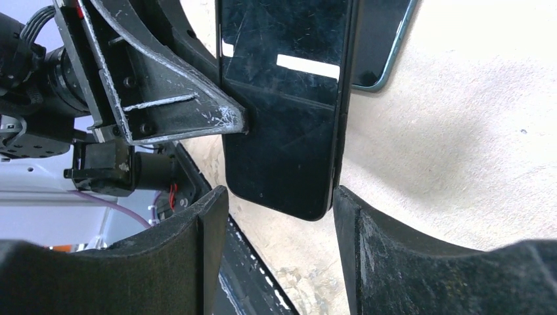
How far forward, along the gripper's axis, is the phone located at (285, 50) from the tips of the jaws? Roughly 47 millimetres.
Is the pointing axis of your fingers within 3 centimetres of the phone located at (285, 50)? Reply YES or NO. NO
